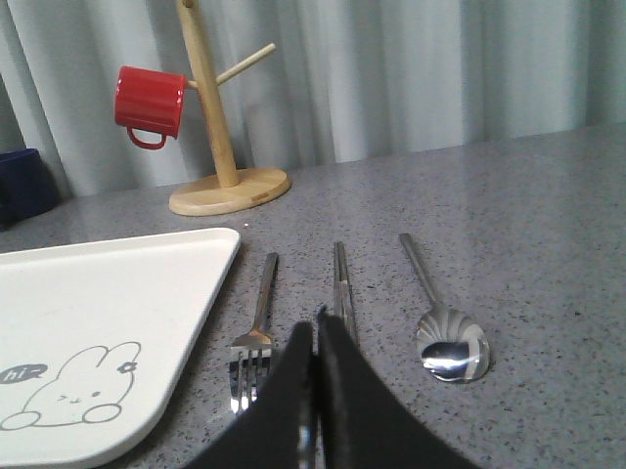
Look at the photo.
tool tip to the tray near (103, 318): 284 millimeters
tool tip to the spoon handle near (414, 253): 269 millimeters
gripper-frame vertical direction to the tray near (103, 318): down
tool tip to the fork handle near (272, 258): 290 millimeters
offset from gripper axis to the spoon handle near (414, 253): right by 76 millimeters; down by 82 millimeters
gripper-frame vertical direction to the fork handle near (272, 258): down
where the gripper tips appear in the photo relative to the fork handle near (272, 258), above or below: below
